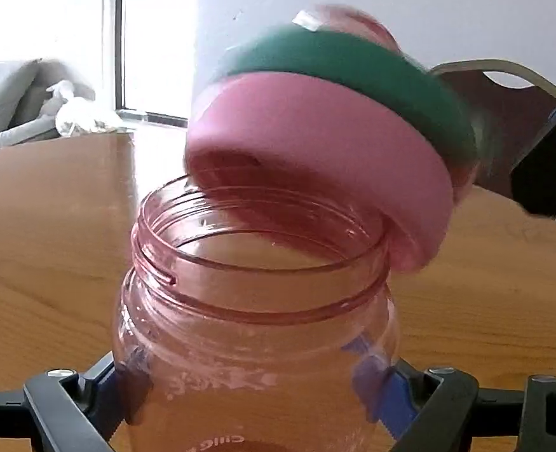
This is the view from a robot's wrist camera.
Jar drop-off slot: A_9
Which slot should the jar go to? The jar should go to slot A_9.
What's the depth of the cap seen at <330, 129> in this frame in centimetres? About 10.4 cm
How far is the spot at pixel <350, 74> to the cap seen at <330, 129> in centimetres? About 1.5 cm
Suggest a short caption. Pink and green lid above an open jar
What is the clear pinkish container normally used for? Storing things, such as food or drink
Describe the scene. A clear, pink-tinted jar with a threaded rim stands on a wooden surface, with a blurry pink and green lid tilted above its opening. Dark gripper parts are visible on both sides of the jar. A pale wall and a dark chair back appear in the background.
